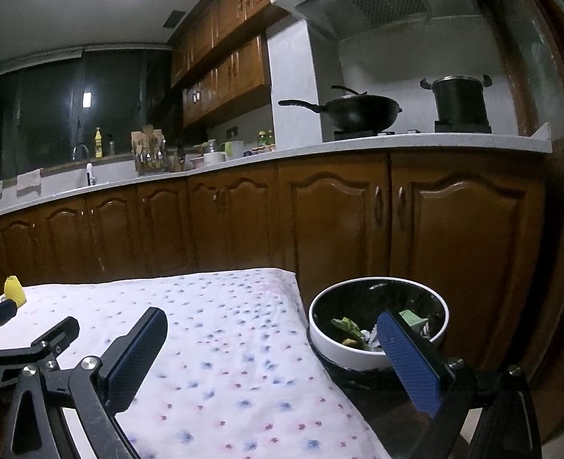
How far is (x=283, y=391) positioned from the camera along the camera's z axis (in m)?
0.214

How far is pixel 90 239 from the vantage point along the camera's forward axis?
1188 millimetres

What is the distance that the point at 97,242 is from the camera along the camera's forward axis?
3.998 ft

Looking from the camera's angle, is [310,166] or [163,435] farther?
[310,166]

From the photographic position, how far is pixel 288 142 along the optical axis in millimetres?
1291

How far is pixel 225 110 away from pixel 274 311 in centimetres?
177.5

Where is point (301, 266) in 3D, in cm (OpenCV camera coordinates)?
(7.8, 14.5, 96.8)

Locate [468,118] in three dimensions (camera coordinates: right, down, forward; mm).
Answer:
(605, -362, 584)

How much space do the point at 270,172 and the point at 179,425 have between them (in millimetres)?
917

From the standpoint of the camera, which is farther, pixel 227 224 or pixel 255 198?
pixel 227 224

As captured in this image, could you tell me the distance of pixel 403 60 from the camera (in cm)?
92.9

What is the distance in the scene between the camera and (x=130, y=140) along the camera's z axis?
5.978 ft

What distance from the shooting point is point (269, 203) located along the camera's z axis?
103.0 cm

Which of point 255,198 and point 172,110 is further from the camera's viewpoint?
point 172,110

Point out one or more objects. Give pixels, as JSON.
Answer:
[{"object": "yellow net", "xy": [14, 290]}, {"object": "white-rimmed trash bin", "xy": [377, 320]}]

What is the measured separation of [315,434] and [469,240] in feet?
1.901

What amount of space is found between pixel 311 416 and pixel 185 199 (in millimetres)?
1632

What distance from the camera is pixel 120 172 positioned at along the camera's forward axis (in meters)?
1.666
